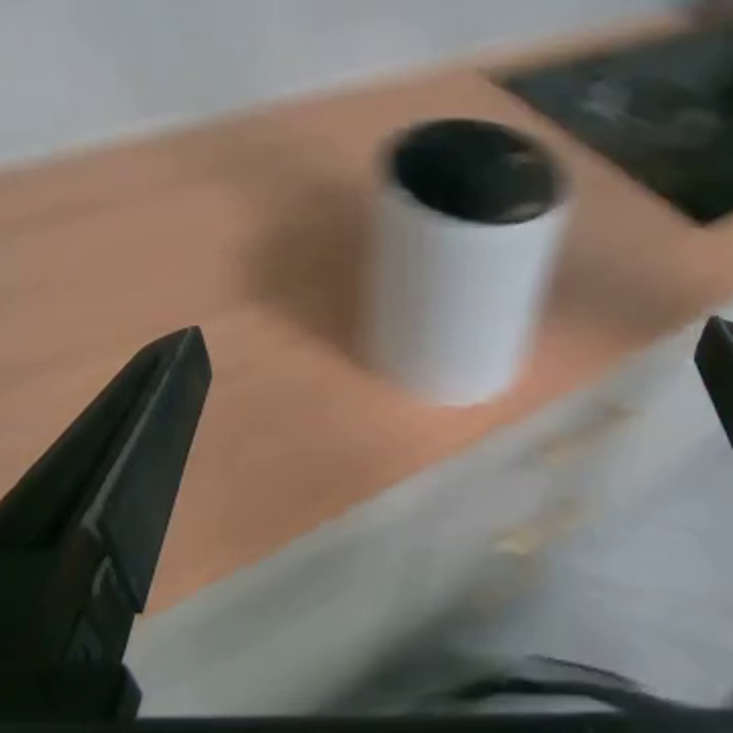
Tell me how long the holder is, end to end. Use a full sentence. The true length of the holder, not its pixel size, is 9.2 inches.
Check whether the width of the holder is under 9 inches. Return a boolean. true
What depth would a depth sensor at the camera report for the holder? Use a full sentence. The distance between the lens and the holder is 22.2 inches.
